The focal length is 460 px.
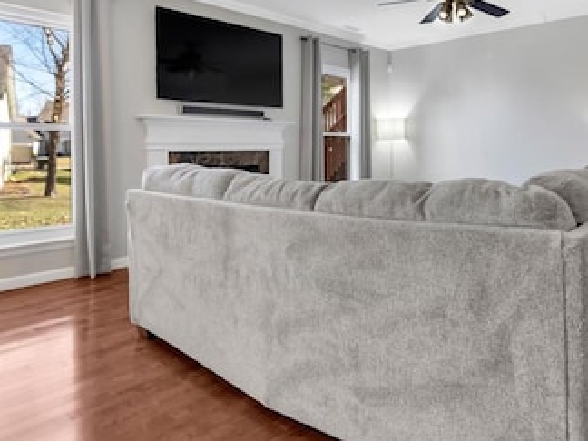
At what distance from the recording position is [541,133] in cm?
470

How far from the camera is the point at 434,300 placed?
3.89 ft

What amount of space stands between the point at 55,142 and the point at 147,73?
899 mm

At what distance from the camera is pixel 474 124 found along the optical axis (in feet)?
17.5

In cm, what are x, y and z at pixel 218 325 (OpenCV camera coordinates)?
(-27, 39, 198)

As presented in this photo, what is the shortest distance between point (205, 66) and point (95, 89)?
103cm

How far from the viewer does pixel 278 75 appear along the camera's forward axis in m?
4.97

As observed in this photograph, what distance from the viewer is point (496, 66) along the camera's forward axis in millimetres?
4995

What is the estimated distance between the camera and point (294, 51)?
517cm

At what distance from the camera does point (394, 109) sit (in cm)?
622

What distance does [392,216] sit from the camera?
4.21ft

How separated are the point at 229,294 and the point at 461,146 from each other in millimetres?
4504

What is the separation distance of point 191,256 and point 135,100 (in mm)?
2537

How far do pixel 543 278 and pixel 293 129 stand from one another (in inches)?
177

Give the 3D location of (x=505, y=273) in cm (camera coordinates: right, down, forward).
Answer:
(50, 12, 103)

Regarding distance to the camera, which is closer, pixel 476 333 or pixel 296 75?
pixel 476 333

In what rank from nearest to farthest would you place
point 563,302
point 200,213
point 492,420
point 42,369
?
point 563,302
point 492,420
point 200,213
point 42,369

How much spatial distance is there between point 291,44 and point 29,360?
3901 millimetres

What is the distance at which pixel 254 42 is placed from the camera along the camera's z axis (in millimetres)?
4733

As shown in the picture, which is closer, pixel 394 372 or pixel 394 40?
pixel 394 372

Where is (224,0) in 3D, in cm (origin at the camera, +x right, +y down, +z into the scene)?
(-66, -217, 447)

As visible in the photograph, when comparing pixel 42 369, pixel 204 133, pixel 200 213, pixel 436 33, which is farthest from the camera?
pixel 436 33

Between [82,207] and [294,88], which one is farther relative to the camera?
[294,88]
